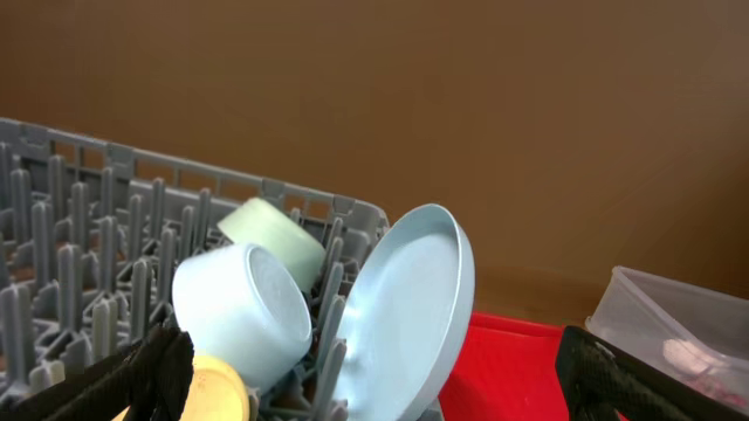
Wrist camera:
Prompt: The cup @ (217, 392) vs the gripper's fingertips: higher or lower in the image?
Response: lower

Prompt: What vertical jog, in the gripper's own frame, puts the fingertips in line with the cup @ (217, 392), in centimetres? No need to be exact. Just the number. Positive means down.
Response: +9

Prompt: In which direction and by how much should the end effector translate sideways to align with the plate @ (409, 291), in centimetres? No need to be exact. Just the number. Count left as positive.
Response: -3

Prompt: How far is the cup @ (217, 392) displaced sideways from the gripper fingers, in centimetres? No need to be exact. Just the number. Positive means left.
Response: +8

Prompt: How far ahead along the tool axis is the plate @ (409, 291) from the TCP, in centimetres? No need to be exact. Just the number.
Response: 19

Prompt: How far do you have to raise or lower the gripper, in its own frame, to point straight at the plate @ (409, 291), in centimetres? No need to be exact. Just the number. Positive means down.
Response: +13

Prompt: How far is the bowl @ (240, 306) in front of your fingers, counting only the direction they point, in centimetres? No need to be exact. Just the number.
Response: 12

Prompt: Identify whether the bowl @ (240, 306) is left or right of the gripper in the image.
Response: left

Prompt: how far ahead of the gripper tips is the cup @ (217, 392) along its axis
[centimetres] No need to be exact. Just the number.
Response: 6

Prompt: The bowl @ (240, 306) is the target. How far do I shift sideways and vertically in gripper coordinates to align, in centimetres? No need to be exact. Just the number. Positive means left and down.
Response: [+9, +9]

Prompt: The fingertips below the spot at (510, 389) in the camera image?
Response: no

